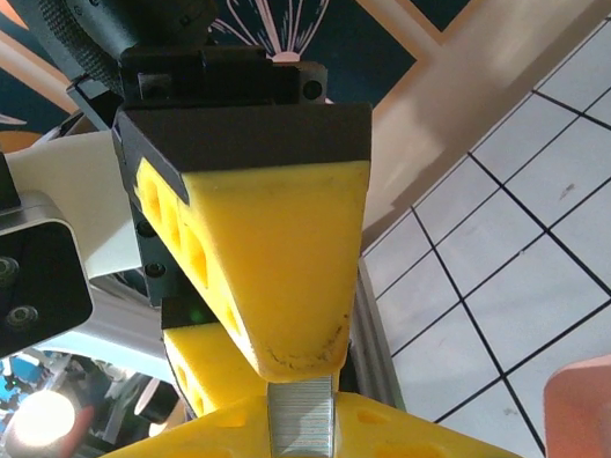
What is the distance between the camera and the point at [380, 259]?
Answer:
623 mm
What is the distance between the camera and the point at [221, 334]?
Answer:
139 mm
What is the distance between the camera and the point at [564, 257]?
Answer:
389 mm
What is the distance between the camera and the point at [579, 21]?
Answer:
589 mm
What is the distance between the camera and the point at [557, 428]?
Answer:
271 mm
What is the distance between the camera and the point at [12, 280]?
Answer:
129 mm
